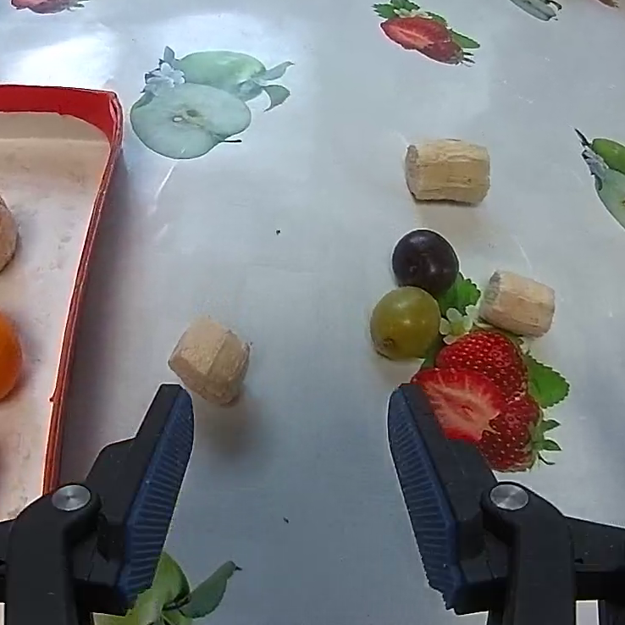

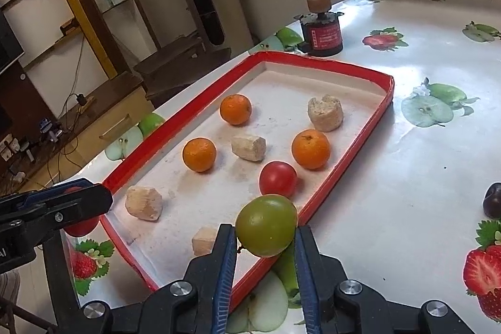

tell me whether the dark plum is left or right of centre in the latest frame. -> right
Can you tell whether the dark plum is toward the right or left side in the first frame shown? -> right
